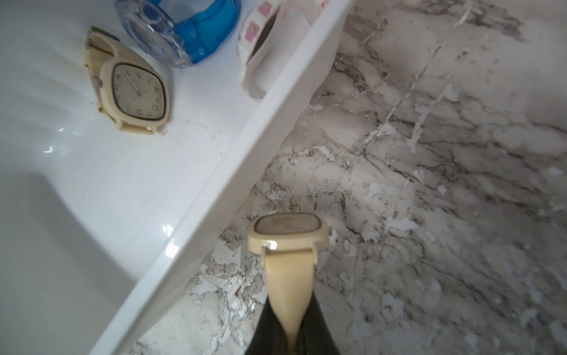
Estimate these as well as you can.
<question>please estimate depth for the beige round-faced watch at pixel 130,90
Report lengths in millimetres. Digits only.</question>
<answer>112</answer>
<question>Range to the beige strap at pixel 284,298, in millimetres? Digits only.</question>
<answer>63</answer>
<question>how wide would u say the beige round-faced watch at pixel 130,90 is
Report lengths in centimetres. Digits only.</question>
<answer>3.9</answer>
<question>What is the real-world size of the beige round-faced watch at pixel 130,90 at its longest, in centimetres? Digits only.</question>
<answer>6.9</answer>
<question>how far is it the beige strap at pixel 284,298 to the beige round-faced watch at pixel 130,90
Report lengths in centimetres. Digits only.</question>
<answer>12.8</answer>
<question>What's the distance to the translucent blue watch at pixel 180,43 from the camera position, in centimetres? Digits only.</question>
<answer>11.2</answer>
